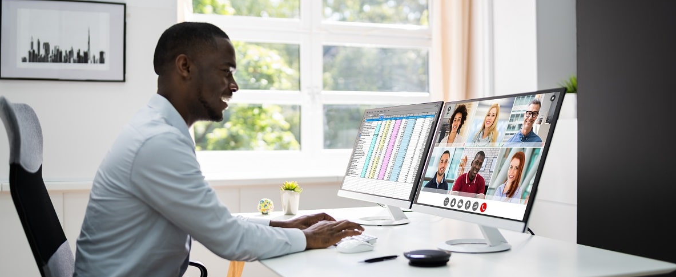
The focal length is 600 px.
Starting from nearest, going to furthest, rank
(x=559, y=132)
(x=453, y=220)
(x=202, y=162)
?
(x=453, y=220) < (x=559, y=132) < (x=202, y=162)

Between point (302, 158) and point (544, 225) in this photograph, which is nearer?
point (544, 225)

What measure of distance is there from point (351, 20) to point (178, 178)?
273cm

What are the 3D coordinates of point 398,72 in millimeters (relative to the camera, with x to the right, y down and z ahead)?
(411, -445, 4038)

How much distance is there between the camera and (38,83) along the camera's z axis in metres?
3.08

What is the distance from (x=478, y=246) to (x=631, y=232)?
1.75ft

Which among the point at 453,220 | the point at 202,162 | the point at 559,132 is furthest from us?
the point at 202,162

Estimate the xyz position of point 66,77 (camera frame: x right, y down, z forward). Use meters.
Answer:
(-1.41, -0.32, 3.11)

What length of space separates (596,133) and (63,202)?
254 centimetres

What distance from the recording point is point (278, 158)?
12.3 ft

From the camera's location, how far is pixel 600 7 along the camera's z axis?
1.89m

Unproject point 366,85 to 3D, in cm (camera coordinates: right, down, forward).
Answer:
(19, -35, 396)

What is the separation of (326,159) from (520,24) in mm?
1433

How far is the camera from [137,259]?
4.71 ft

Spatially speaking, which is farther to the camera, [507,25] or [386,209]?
[507,25]

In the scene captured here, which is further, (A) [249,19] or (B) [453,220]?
(A) [249,19]

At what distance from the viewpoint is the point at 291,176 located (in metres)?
3.39

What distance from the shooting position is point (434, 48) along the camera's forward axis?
3.86 meters

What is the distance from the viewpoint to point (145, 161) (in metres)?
1.40

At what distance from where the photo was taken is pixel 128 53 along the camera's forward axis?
3196mm

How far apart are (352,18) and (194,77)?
2.46m

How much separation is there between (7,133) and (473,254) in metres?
1.12

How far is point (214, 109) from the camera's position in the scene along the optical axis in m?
1.64
